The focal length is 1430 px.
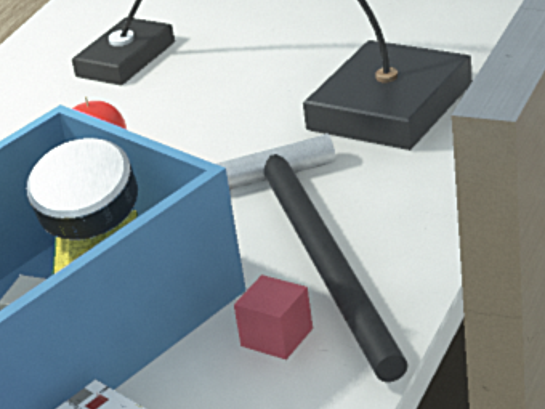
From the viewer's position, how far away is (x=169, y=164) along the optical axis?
1.147m

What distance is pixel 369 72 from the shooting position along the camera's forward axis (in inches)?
54.66

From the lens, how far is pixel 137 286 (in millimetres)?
1078

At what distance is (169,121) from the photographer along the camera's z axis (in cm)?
142.9

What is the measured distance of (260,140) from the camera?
1.376 meters

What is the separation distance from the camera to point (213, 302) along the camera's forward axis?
3.784 feet
